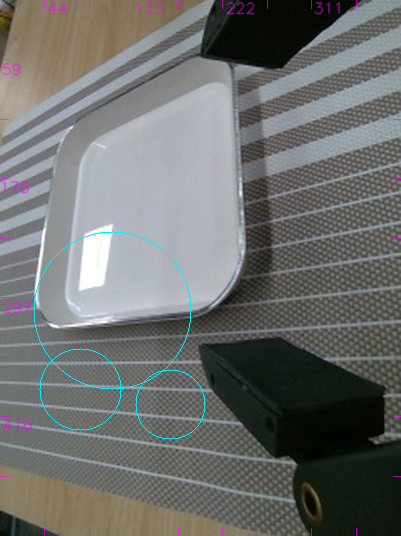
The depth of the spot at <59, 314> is 0.233 m.
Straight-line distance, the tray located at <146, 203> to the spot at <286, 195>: 0.092 m.
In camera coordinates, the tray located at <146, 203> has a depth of 0.224 m.
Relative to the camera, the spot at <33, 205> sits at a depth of 0.298 m.
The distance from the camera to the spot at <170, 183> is 0.216 m.
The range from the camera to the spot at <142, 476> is 0.185 m.
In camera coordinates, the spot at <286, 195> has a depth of 0.172 m.
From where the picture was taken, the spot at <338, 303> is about 0.150 m away.
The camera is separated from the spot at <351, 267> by 0.150 m.
